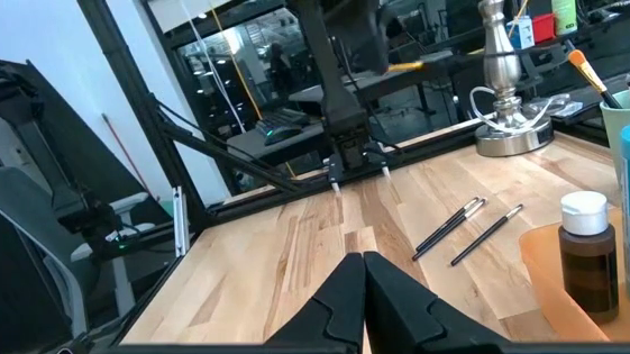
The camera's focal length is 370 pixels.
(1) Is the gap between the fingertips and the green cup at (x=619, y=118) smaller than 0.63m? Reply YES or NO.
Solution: YES
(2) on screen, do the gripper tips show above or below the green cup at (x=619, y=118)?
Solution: below
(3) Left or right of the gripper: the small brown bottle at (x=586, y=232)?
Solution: right
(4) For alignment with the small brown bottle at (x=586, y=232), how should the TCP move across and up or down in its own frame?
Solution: 162mm right and 50mm down
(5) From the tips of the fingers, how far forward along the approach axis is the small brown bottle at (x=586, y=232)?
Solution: approximately 128mm
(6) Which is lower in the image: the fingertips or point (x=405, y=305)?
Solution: point (x=405, y=305)
